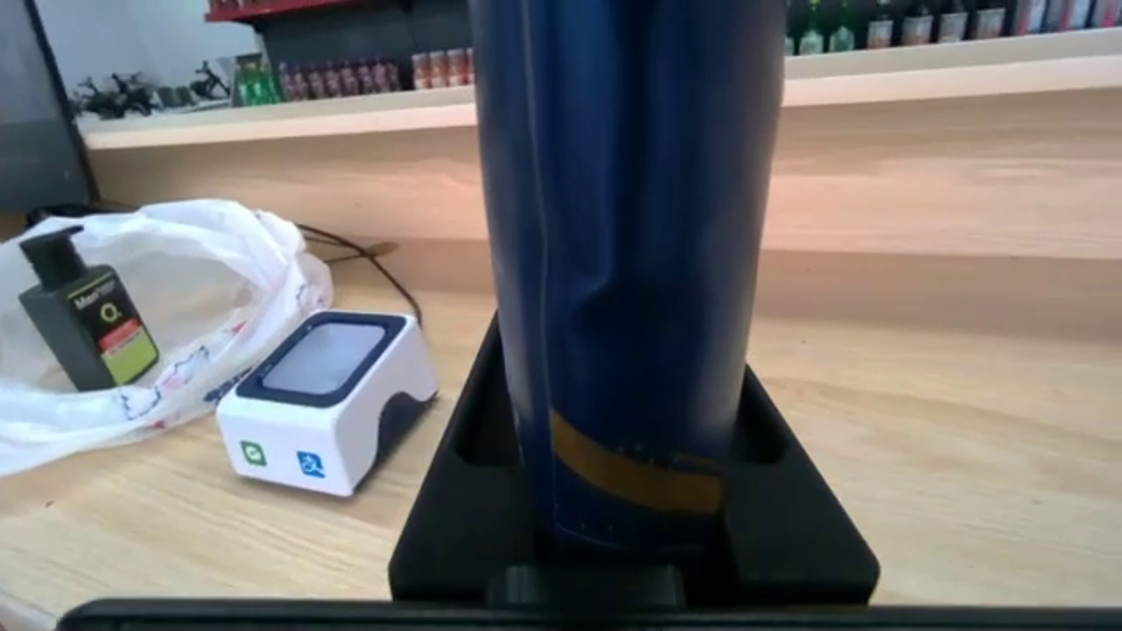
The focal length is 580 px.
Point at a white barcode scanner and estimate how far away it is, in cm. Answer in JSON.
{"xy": [318, 414], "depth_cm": 32.6}
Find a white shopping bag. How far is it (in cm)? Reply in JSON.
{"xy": [223, 279], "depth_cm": 61.5}
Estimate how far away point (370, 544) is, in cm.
31.7
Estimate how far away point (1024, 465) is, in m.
0.300
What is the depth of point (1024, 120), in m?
0.421
